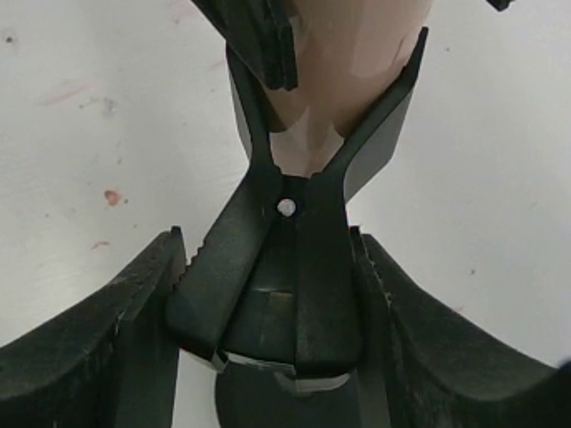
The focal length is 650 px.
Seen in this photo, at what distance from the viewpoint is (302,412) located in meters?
0.396

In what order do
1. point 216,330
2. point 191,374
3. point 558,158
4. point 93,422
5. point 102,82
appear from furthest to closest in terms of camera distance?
point 102,82 → point 558,158 → point 191,374 → point 216,330 → point 93,422

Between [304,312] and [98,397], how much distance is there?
0.157ft

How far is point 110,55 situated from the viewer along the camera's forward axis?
50.1cm

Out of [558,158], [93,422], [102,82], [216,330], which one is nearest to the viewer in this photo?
[93,422]

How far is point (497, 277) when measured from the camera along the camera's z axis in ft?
1.408

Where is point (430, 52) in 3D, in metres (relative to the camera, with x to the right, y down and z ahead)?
(0.111, -0.124, 0.490)

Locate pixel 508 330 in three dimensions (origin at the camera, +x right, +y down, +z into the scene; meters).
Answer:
(0.142, 0.074, 0.417)

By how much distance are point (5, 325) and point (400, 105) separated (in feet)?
1.239

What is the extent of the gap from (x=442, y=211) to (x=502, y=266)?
0.053 metres

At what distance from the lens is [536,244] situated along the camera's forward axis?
43.5cm

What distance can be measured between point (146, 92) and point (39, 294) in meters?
0.164

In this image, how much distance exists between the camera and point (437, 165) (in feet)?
1.502

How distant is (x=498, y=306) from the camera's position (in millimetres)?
423

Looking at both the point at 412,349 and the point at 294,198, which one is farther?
the point at 294,198

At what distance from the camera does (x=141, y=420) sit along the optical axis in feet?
0.318

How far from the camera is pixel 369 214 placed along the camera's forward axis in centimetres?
44.8

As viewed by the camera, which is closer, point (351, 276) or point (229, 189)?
point (351, 276)

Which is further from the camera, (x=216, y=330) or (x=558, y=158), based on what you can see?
(x=558, y=158)

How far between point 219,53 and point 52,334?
0.429 metres

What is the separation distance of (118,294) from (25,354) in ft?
0.079

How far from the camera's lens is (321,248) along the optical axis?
0.127m

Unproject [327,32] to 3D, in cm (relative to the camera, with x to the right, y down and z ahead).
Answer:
(0.7, -2.9, 10.1)
